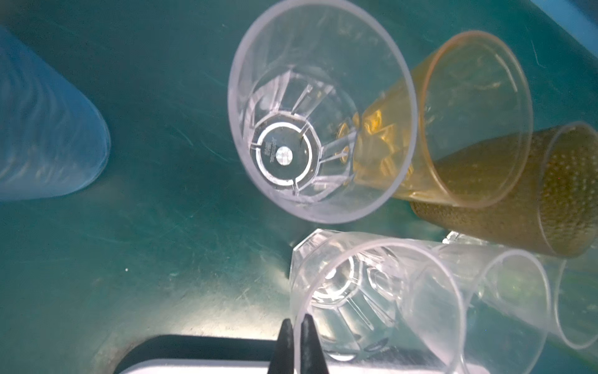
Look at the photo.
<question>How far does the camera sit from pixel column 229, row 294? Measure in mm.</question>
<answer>161 millimeters</answer>
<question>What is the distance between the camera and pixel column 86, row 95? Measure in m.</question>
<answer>0.131 meters</answer>
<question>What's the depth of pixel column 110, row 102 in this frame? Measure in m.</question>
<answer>0.134 meters</answer>
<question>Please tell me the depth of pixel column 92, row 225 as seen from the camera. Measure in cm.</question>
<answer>13.4 centimeters</answer>
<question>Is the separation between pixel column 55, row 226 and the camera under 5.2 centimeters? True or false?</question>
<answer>false</answer>
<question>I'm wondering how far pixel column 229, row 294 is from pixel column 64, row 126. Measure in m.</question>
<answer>0.131 meters</answer>
